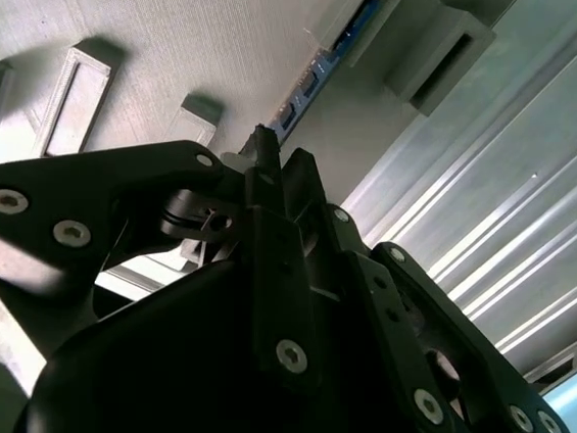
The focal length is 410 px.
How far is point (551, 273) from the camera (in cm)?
22.6
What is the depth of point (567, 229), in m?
0.212
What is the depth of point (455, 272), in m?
0.228
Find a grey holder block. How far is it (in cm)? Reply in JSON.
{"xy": [455, 40], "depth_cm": 13.7}
